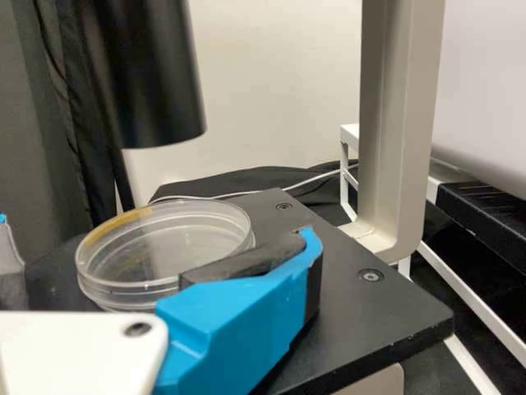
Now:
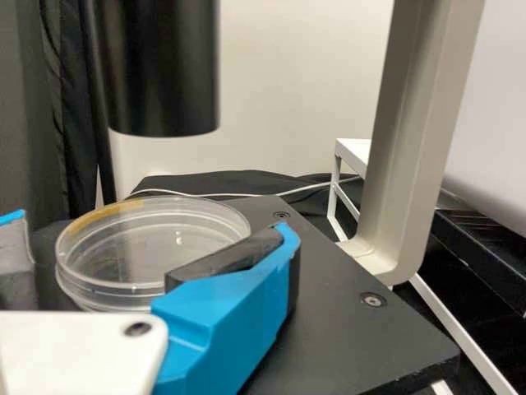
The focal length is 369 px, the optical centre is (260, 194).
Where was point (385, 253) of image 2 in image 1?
[386, 231]
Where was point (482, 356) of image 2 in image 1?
[497, 322]
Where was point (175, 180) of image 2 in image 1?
[188, 185]
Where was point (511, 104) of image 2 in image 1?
[498, 71]
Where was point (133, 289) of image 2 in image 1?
[147, 286]
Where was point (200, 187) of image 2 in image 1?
[212, 189]
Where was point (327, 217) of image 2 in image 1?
[341, 204]
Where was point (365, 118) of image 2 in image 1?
hidden
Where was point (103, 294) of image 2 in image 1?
[121, 294]
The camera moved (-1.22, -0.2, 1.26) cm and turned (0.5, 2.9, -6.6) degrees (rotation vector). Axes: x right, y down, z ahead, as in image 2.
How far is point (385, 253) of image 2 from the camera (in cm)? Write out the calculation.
Same point in image 1: (386, 231)
Lens distortion: small
Corrected for the turn = (386, 231) rotated by (-0.5, -2.9, 6.6) degrees = (360, 247)
Shift in x = 360 - 385 = -25 px
Pixels from centre = 360 - 260 = 100 px
Depth = (focal length × move right - pixels from centre × move ahead) / shift = (369 × (-1.22) - 100 × 1.26) / (-25) = (-450.18 - 126) / (-25) = -576.18 / (-25) = 23.0 cm
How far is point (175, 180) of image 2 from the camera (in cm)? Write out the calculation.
Same point in image 1: (188, 185)
Lens distortion: small
Corrected for the turn = (188, 185) rotated by (-0.5, -2.9, 6.6) degrees = (170, 179)
Shift in x = 170 - 175 = -5 px, too small to triangulate
Depth ≈ 86.8 cm
